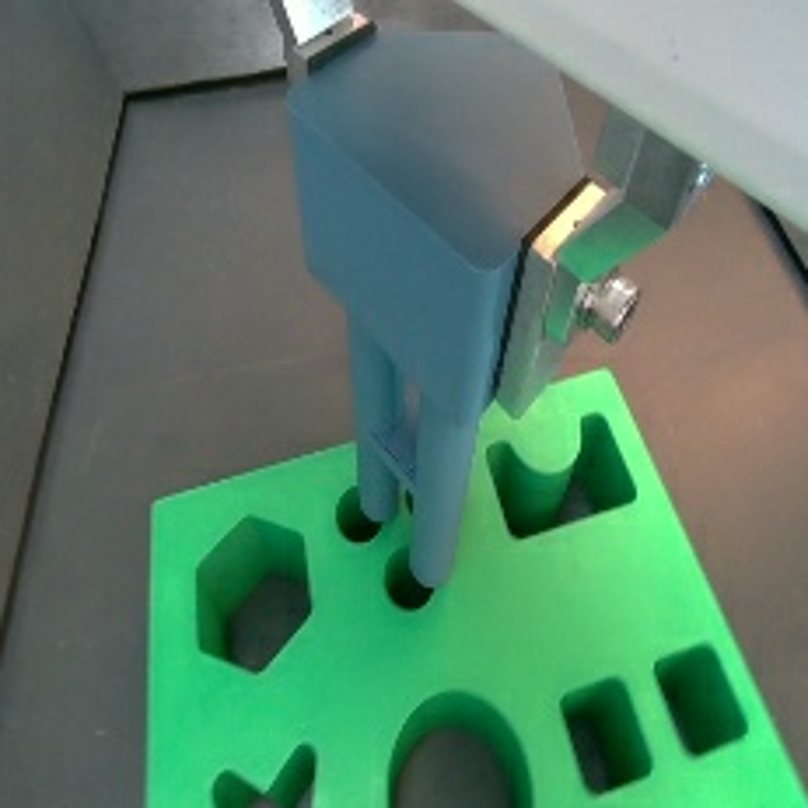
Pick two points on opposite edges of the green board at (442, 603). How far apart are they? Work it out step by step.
Real size ≈ 23.5 cm
Opposite edges: (152, 603), (715, 603)
Size in pixels = 715 - 152 = 563 px
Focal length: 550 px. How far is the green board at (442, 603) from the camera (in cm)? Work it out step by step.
Depth = focal length * real size / size in pixels = 550 * 23.5 / 563 = 23.0 cm
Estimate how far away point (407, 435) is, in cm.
20.1
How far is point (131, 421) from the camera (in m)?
0.336
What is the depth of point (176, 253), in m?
0.402
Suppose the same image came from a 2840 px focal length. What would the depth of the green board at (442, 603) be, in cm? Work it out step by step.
Depth = focal length * real size / size in pixels = 2840 * 23.5 / 563 = 118.5 cm
